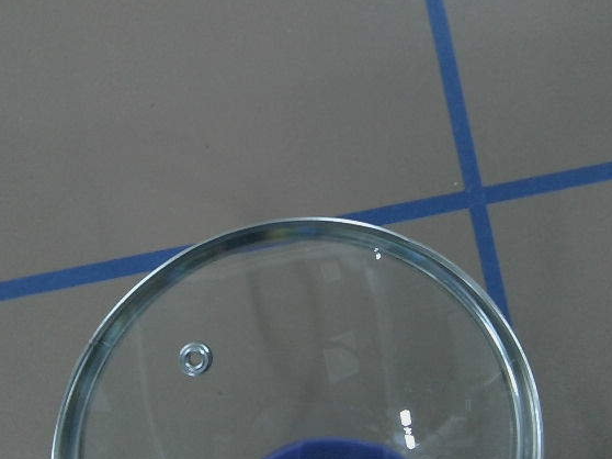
[request] What distance separates pixel <497, 120> from the camera?
[reply] 293 millimeters
[request] What distance separates pixel <434, 232> from the camera?
[reply] 287 millimeters
[request] What distance separates pixel <313, 211> from the camera?
[reply] 281 millimeters
[request] What distance separates pixel <437, 357> from the camera?
[reply] 246 millimeters
